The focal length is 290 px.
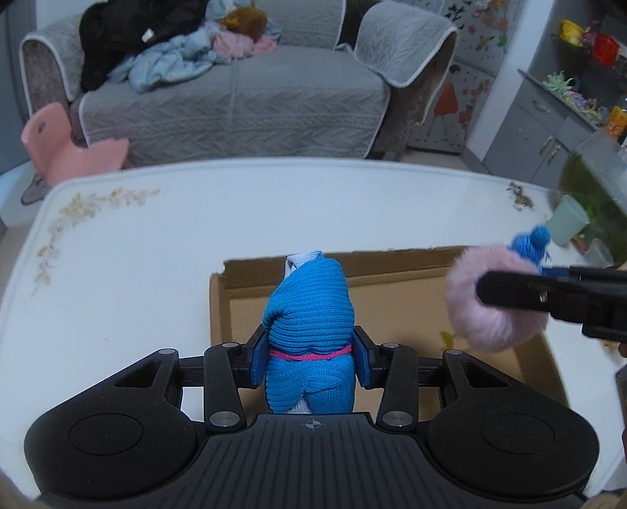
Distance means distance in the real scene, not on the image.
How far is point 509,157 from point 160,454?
155.9 cm

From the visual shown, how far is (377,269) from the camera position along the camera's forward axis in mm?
251

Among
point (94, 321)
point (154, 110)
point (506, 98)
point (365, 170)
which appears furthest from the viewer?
point (506, 98)

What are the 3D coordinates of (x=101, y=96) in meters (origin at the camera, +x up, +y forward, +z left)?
(0.506, 0.570, 0.643)

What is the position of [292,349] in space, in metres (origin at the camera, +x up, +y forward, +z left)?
(-0.035, 0.119, 0.010)

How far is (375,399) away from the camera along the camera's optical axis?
20.2 centimetres

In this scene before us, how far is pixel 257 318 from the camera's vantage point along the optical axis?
0.227 metres

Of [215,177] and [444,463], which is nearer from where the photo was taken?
[444,463]

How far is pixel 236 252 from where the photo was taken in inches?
10.46

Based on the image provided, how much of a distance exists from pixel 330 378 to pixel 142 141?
895mm

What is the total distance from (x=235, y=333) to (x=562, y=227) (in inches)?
19.32

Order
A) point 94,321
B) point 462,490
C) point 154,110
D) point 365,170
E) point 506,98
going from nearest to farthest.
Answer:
point 462,490, point 94,321, point 365,170, point 154,110, point 506,98

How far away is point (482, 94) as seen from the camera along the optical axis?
3.549ft

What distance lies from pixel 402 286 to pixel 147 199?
29.8 centimetres

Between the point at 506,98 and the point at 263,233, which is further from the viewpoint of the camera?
the point at 506,98

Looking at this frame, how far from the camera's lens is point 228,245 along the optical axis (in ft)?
0.884

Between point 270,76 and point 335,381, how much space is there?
0.853m

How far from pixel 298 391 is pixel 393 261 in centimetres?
16.3

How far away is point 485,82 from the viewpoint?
1029 millimetres

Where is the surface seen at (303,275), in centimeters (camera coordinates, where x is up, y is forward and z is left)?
(-0.4, 13.1, 0.6)

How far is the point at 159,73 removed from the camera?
1.914 ft

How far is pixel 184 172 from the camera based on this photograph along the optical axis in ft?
1.083

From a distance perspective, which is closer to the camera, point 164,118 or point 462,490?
point 462,490
